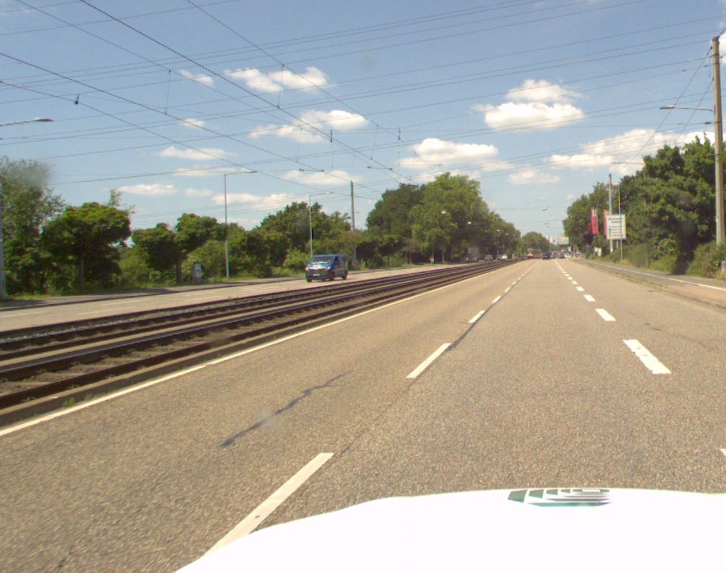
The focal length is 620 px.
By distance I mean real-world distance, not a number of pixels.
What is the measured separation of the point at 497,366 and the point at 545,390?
1.71 meters

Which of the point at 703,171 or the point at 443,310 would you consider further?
the point at 703,171

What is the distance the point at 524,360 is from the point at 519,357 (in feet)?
0.49

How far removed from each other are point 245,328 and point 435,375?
30.9ft

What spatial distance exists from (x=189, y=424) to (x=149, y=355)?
668 cm

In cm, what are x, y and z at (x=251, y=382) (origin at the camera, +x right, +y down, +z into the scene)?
(-121, 115, 846)

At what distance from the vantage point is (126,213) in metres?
39.8

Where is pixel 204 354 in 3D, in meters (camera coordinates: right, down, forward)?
(-2.56, 1.17, 12.56)

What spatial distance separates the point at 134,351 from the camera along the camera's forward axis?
13286mm

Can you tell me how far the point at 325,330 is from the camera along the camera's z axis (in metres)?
13.9

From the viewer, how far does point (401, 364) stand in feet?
29.9

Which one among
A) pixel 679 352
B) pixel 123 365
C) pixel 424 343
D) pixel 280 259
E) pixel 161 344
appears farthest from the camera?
pixel 280 259

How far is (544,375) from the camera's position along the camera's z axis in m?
7.66

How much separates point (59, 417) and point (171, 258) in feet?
138

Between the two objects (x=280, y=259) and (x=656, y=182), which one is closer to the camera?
(x=656, y=182)

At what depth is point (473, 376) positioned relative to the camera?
7835 millimetres

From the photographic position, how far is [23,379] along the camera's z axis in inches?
433

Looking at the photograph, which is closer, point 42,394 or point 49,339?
point 42,394

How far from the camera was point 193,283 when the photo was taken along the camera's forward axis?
5032 cm

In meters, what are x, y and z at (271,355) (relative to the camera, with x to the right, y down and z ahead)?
(-1.27, 1.07, 10.85)

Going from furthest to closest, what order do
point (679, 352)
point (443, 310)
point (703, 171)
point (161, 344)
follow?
point (703, 171)
point (443, 310)
point (161, 344)
point (679, 352)

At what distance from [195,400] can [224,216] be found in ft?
157

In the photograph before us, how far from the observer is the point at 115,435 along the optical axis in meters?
6.49
